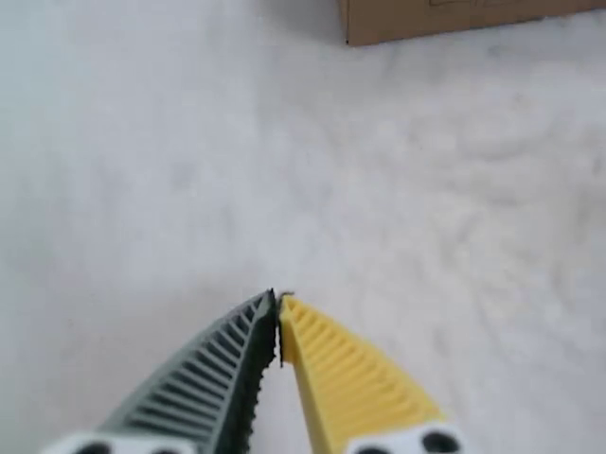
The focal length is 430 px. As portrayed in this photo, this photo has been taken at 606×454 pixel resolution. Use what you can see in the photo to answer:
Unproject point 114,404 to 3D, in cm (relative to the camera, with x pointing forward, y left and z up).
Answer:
(14.9, 6.6, -6.1)

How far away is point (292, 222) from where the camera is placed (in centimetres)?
16.5

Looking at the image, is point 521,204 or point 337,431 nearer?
point 337,431

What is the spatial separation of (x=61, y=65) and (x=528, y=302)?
0.221 m

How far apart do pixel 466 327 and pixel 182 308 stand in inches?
4.00

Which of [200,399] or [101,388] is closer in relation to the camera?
[200,399]

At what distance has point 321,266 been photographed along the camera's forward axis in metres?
0.159

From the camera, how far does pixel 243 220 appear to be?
166mm

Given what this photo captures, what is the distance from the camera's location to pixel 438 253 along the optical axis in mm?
157

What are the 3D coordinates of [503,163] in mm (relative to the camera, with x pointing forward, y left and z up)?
(167, -77, 25)

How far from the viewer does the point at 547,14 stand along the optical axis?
0.609 feet

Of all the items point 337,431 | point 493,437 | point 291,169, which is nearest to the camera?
point 337,431

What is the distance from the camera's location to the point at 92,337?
15.7 cm

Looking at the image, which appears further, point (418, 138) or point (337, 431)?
point (418, 138)

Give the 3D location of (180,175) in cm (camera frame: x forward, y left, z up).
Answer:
(17.5, 5.1, 2.1)

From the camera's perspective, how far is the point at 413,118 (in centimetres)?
17.6

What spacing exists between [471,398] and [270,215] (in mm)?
95

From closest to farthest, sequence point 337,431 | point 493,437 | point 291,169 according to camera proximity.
point 337,431 → point 493,437 → point 291,169

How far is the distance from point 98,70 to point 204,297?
0.389ft

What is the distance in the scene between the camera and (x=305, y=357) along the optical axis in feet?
0.337

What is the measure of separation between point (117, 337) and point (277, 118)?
106mm

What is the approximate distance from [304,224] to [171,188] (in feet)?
0.185

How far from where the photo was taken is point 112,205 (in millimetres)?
173
